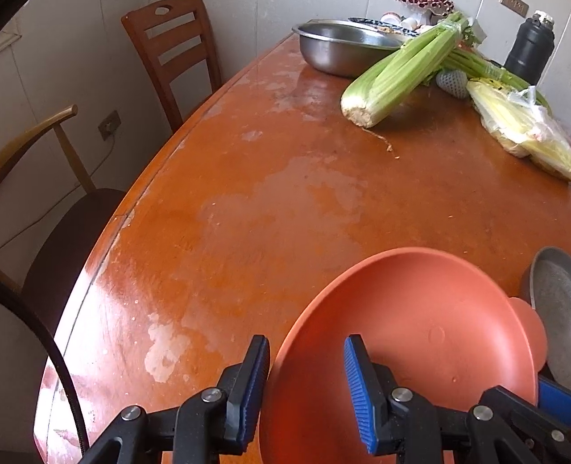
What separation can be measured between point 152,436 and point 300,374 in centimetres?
6.7

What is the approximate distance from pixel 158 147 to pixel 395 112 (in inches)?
45.58

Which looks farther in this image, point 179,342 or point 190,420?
point 179,342

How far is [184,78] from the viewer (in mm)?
974

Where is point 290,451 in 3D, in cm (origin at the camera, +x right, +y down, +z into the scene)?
(0.0, 8.6, 8.3)

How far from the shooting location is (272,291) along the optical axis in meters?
0.150

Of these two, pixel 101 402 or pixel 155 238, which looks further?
pixel 155 238

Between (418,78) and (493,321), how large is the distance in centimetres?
24.4

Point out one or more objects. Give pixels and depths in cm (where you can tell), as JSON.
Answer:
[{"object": "steel basin", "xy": [339, 47], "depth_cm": 29.2}, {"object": "black flask", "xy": [531, 47]}, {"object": "salmon-pink plastic plate", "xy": [406, 362], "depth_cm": 11.9}]

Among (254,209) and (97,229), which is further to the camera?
(97,229)

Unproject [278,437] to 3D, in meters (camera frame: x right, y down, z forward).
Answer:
(-0.005, 0.079, 0.085)

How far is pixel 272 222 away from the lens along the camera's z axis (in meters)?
0.180

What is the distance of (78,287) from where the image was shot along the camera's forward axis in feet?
0.493

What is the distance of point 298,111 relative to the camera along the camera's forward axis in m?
0.272

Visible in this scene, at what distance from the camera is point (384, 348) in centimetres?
12.4

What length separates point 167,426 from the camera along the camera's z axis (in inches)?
2.33

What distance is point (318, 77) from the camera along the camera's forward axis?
13.33 inches

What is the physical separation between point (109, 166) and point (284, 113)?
0.931 meters
